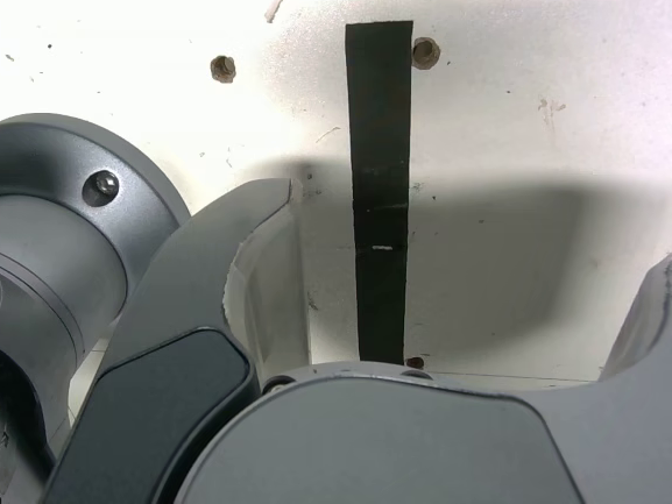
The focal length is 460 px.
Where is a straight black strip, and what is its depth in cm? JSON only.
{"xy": [377, 47], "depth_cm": 13.9}
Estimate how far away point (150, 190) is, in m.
0.17
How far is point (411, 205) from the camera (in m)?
0.17
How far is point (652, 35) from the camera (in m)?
0.13
